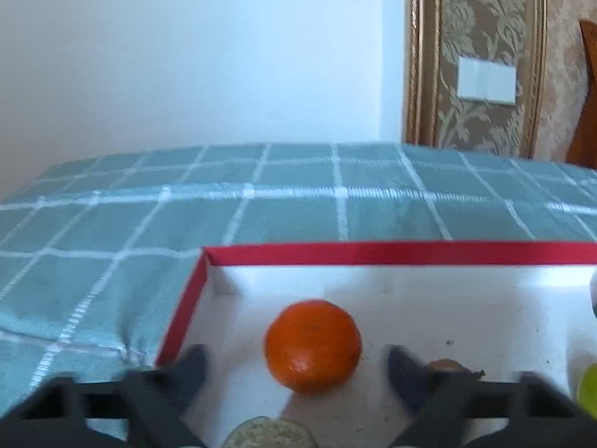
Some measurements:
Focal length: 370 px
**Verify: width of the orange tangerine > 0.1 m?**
no

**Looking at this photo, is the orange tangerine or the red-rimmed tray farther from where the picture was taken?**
Farther: the red-rimmed tray

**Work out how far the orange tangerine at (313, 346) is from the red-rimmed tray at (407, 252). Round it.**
It comes to 0.10 m.

